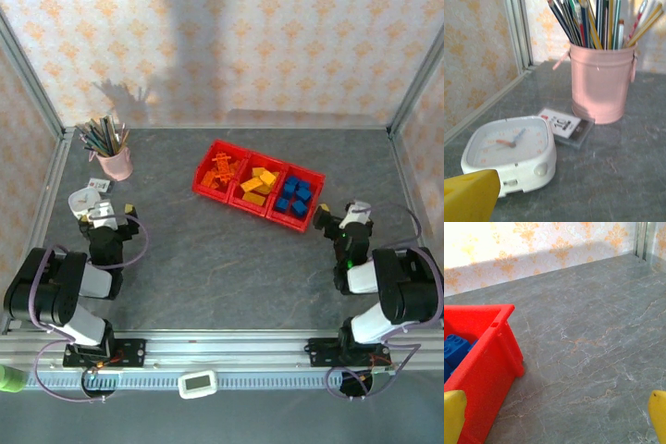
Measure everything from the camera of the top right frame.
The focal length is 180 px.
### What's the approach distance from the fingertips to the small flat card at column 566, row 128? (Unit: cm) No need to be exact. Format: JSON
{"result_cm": 16}

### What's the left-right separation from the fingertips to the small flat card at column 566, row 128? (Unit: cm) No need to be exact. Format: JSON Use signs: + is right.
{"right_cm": -3}

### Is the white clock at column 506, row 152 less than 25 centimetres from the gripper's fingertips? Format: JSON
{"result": true}

